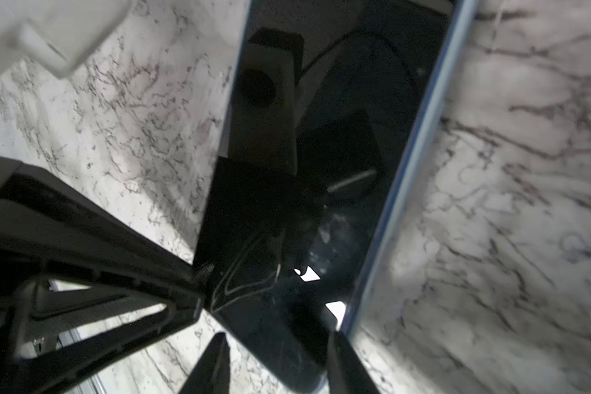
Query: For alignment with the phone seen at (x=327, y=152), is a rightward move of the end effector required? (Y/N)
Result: Y.
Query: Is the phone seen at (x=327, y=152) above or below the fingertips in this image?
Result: In the image, the phone seen at (x=327, y=152) is above the fingertips.
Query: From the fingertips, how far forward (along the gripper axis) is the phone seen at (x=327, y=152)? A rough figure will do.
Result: 0.03 meters more.
